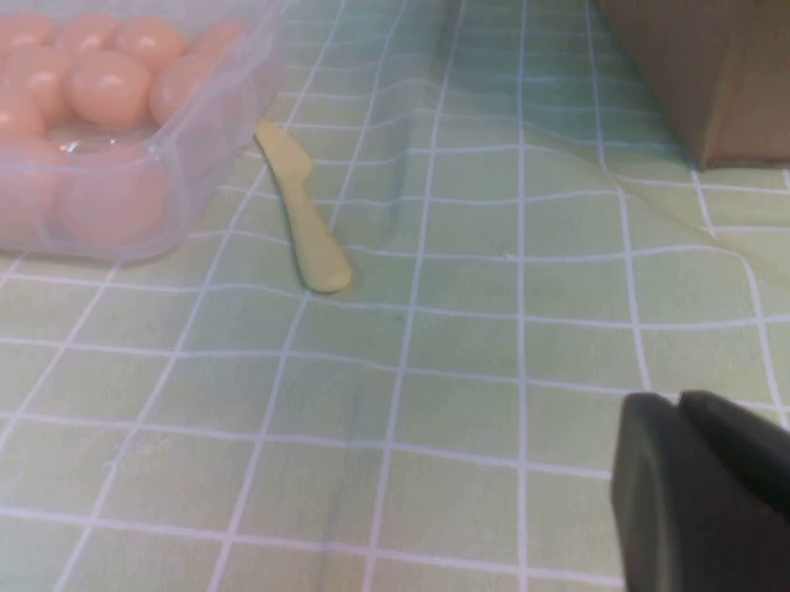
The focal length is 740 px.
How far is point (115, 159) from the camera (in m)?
0.309
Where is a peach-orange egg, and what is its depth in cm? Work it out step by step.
Position in the image: (83, 33)
Edges: (54, 40), (117, 25)
Size in pixels = √((117 - 54)² + (40 - 25)²) = 65 px
Real size ≈ 3.9 cm
Depth = focal length × real size / size in pixels = 740 × 3.9 / 65 = 44.4 cm
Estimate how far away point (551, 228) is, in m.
0.350
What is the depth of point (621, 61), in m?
0.488
